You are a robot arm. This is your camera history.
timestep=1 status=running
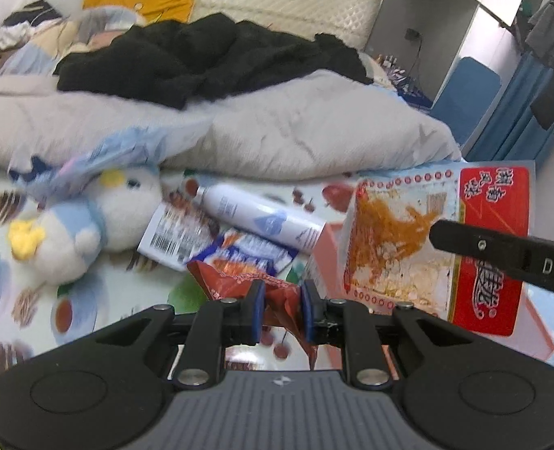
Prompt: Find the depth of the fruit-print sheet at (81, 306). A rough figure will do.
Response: Approx. 338 millimetres.

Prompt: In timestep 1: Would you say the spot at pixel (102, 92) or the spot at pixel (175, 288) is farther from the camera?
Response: The spot at pixel (102, 92).

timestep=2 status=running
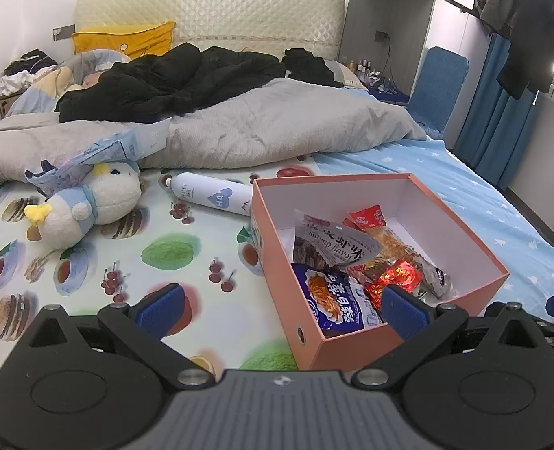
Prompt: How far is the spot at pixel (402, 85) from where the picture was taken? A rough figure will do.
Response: Approx. 1910 millimetres.

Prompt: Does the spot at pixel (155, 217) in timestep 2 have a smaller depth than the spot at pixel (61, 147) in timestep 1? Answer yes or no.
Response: No.

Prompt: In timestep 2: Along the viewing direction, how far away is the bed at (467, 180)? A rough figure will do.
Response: Approx. 878 millimetres.

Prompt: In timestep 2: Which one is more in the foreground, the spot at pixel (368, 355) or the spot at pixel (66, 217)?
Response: The spot at pixel (368, 355).

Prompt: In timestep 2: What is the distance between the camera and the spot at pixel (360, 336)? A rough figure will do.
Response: Approx. 294 millimetres.

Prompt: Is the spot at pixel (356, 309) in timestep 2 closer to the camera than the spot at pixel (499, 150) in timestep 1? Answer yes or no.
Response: Yes.

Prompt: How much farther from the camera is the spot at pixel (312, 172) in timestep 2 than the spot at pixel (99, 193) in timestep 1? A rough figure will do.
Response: 400 millimetres.

